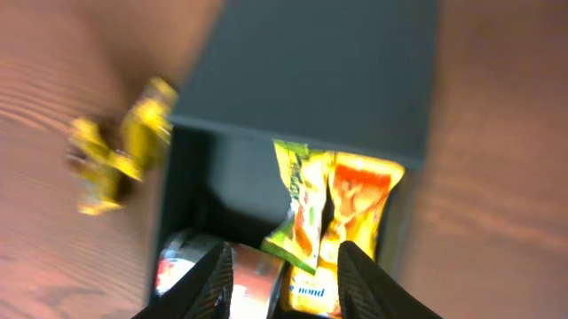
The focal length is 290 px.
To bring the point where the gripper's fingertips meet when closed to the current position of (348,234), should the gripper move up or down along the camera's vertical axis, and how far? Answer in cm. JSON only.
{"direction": "down", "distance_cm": 3.1}

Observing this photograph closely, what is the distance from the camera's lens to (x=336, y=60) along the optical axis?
0.240 m

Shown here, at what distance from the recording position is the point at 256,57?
25.1 cm

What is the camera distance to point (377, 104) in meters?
0.218

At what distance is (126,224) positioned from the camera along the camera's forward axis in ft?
1.134

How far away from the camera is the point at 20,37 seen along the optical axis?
0.369 m

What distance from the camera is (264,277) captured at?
0.248m

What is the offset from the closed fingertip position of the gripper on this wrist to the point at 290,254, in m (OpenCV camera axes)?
(0.009, 0.054, 0.171)

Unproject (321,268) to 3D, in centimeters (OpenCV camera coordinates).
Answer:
(3.8, 10.3, 26.9)

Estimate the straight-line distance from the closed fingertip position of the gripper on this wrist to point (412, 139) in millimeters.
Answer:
150

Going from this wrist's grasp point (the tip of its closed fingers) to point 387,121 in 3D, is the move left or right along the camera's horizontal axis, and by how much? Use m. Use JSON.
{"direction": "right", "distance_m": 0.078}

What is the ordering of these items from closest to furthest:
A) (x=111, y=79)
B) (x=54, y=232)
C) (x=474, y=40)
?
(x=474, y=40)
(x=111, y=79)
(x=54, y=232)

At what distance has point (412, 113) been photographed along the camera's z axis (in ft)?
0.692

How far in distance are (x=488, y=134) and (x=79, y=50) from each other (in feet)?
1.509

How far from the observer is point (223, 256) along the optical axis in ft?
0.284

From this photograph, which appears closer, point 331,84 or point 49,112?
point 331,84

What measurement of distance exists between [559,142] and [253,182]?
280mm

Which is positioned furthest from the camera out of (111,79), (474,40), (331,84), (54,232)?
(54,232)

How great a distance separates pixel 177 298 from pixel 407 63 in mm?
235

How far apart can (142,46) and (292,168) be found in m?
0.236

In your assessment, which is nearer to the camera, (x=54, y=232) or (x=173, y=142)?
(x=173, y=142)

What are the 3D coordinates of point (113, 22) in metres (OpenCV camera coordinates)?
(-0.200, -0.161, 0.339)

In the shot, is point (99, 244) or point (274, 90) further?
point (99, 244)

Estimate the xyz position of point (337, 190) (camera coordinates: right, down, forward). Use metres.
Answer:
(0.048, 0.027, 0.244)

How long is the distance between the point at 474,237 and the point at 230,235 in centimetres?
24.0

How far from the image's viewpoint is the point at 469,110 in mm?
262
